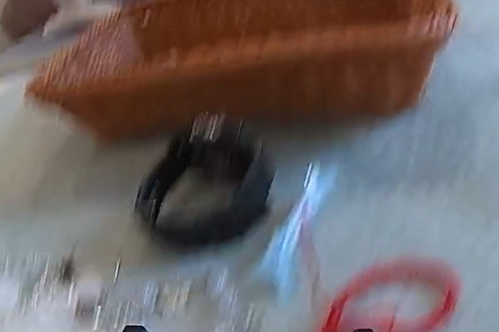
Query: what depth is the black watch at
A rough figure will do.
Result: Roughly 252 mm
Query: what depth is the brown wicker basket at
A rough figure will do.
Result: Roughly 279 mm
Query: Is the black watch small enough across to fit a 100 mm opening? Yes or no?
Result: Yes
